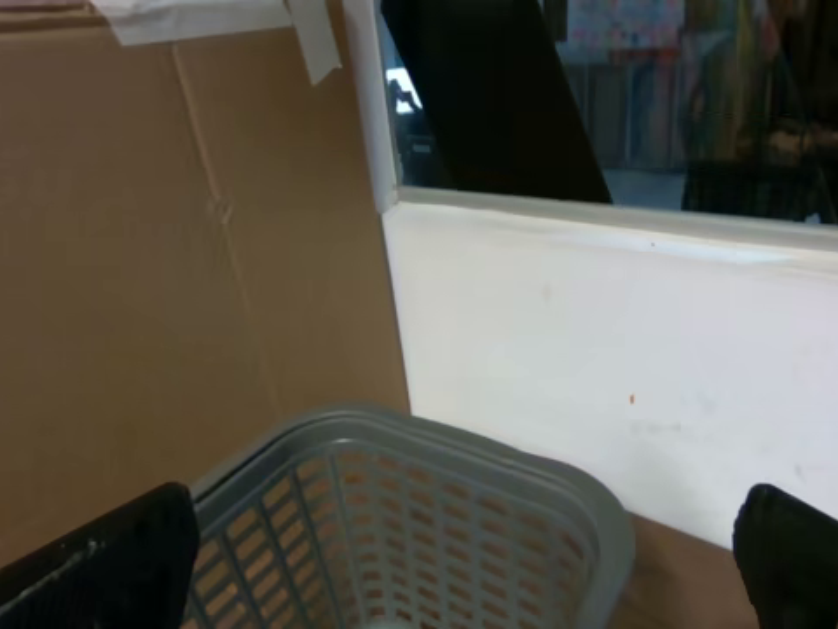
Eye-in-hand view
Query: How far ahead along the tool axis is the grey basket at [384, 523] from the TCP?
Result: 30.5 cm from the fingertips.
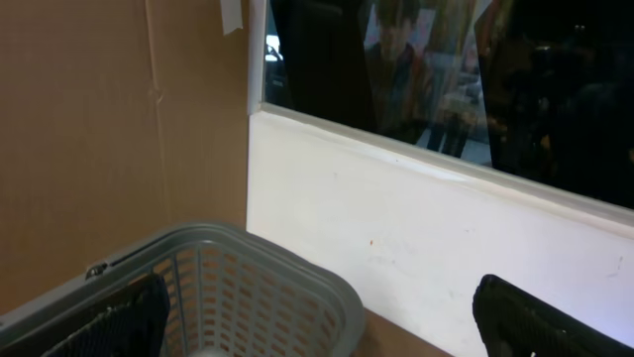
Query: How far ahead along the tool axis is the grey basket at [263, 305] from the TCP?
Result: 26.8 cm from the fingertips.
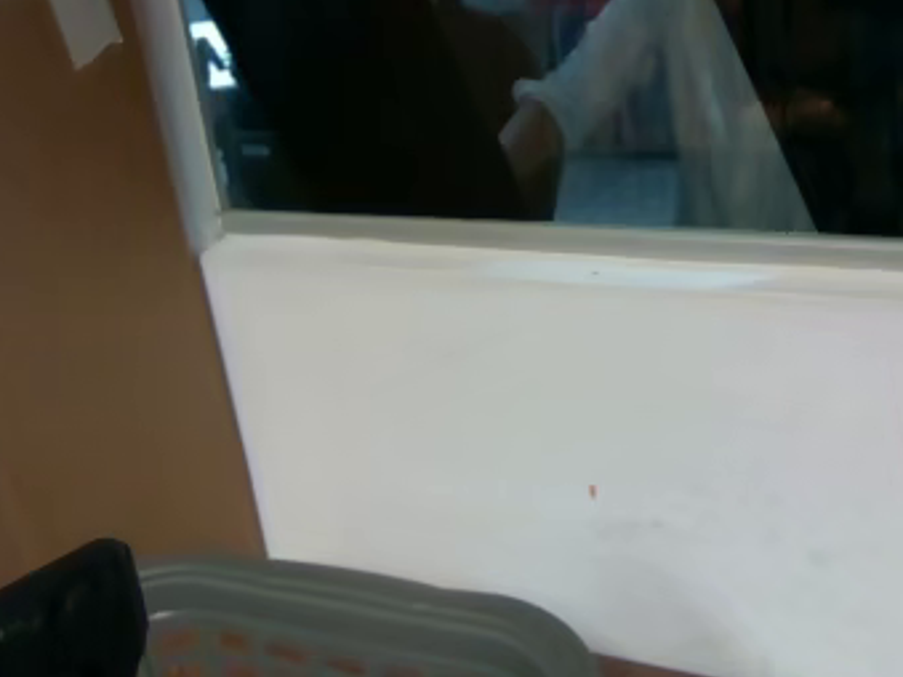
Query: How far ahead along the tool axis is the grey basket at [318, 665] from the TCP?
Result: 25.0 cm from the fingertips.
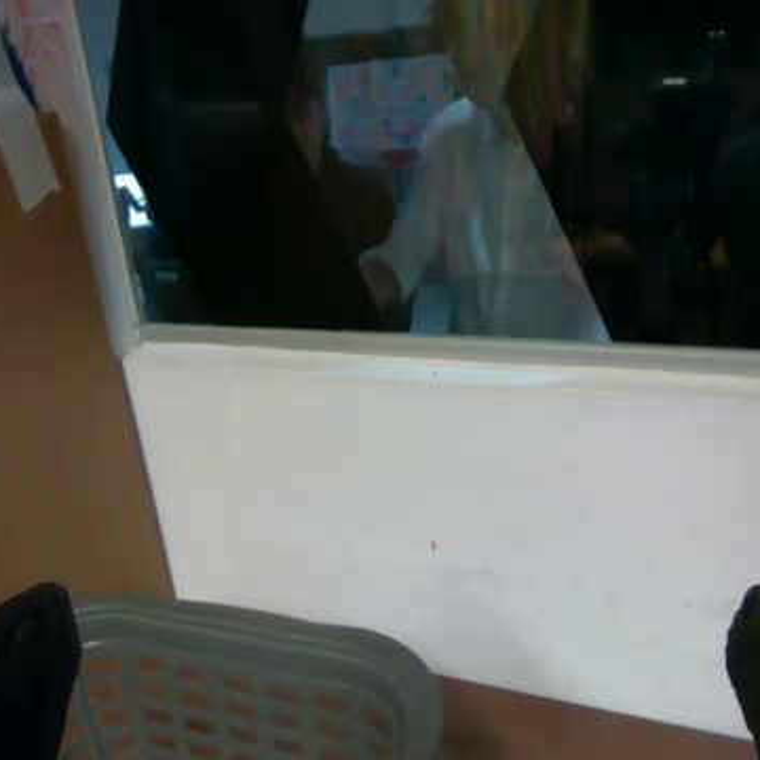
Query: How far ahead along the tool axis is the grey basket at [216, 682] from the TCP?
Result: 24.9 cm from the fingertips.
